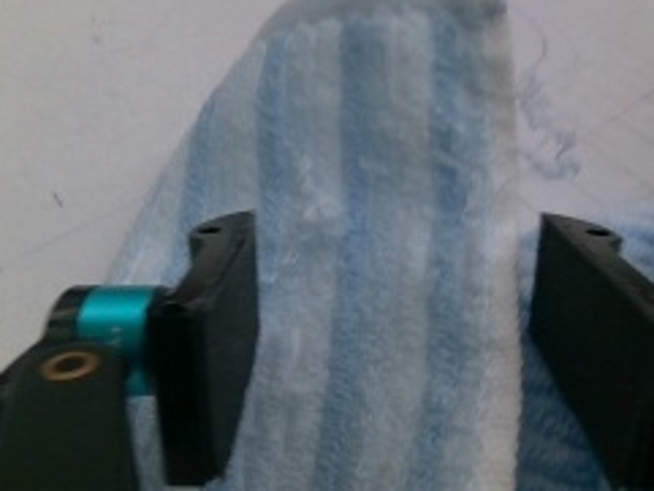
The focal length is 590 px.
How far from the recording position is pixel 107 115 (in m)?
0.177

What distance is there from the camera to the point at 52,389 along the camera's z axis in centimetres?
6.4

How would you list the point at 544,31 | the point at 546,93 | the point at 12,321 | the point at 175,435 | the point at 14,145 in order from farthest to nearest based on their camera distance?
the point at 544,31 → the point at 546,93 → the point at 14,145 → the point at 12,321 → the point at 175,435

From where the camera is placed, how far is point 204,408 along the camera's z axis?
0.251ft

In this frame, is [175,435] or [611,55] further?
[611,55]

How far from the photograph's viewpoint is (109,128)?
174mm

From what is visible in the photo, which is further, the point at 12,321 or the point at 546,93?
the point at 546,93

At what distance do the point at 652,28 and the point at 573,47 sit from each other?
0.044m

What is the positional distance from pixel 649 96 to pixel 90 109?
0.192m

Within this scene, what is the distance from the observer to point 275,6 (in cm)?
22.1

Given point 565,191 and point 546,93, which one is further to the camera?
point 546,93

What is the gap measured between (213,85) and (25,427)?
0.488 feet

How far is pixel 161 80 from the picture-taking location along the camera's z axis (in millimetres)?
189

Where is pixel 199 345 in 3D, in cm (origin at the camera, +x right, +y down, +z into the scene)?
(-1.6, 1.3, 7.5)

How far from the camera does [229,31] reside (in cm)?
20.8

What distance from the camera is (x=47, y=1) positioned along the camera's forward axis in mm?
209

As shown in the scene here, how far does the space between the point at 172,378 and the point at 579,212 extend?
13.5cm

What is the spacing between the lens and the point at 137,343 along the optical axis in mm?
77

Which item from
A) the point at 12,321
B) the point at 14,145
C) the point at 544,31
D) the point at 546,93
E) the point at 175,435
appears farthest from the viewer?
the point at 544,31

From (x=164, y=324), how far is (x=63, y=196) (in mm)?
98

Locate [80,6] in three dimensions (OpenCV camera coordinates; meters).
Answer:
(-0.088, -0.085, 0.209)

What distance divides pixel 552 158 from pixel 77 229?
0.140 metres

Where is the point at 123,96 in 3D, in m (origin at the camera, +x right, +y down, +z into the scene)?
(-0.063, -0.046, 0.183)
